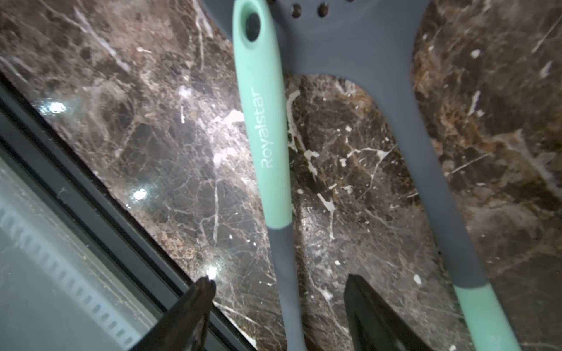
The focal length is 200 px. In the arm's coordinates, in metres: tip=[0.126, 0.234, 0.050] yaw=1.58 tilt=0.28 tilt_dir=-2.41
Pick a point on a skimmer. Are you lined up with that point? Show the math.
Skimmer: pixel (264, 136)
Where the gripper would land: (289, 251)
Gap right in the picture ≈ -0.010 m
Gap up in the picture ≈ 0.065 m
Picture right, in the arm's axes = (cos(yaw), sin(yaw)) = (cos(1.58), sin(1.58)) = (-0.009, 1.000)
Picture up, in the arm's axes = (-sin(yaw), cos(yaw)) = (-1.000, -0.009)
Move = gap right · picture right + gap up · picture up = -0.010 · (-0.009, 1.000) + 0.065 · (-1.000, -0.009) = (-0.065, -0.011) m
New position = tip + move = (0.126, 0.234) + (-0.065, -0.011) = (0.061, 0.223) m
Distance to move = √((-0.065)² + (-0.011)²) = 0.066 m
Lined up (within 0.02 m)? 0.066 ≥ 0.02, so no
